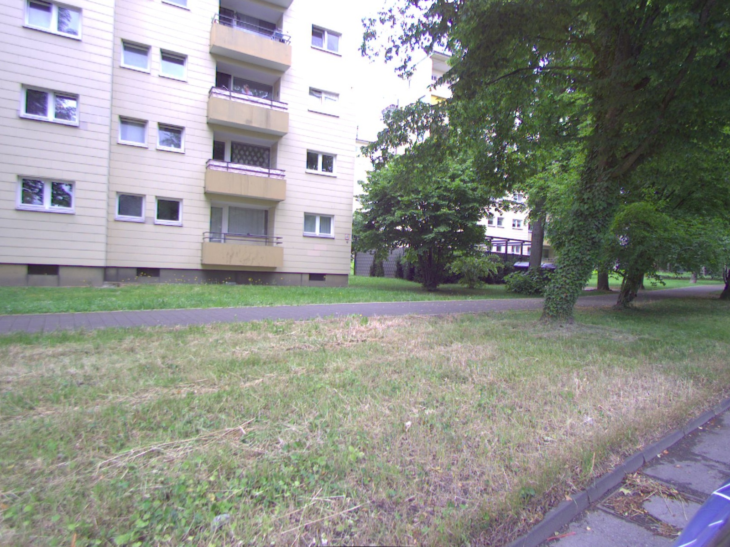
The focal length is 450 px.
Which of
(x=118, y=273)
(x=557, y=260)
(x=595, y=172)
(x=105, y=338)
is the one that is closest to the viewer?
(x=105, y=338)

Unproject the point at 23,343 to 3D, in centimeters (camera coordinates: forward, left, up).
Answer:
(559, 422, -83)

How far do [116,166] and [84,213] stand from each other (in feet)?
8.05

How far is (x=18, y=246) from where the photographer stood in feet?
44.3

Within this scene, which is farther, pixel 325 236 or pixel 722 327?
pixel 325 236

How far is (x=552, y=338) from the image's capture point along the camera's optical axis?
7.42 metres

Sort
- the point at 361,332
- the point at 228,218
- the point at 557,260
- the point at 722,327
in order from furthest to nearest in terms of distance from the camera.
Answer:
1. the point at 228,218
2. the point at 722,327
3. the point at 557,260
4. the point at 361,332

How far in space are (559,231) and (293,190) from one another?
41.6 feet

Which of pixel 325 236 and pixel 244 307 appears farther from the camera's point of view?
pixel 325 236

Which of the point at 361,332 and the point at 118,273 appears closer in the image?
the point at 361,332

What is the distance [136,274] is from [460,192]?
12.3 metres

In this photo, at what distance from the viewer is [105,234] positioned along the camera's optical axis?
50.7 ft

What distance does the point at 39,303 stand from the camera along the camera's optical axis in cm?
922

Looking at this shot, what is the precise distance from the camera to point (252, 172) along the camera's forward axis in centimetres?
1762

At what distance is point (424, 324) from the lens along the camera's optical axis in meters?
8.99

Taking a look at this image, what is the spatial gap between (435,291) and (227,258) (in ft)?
27.3

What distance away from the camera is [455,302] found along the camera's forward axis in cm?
1372

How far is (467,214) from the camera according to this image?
1750cm

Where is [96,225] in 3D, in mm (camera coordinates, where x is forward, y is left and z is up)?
(14462, 8613, 1483)

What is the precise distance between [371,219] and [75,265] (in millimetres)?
11455

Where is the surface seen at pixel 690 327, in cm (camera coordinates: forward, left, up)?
(971, -696, -111)

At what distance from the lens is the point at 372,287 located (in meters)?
18.8

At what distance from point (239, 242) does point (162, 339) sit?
11.7 m
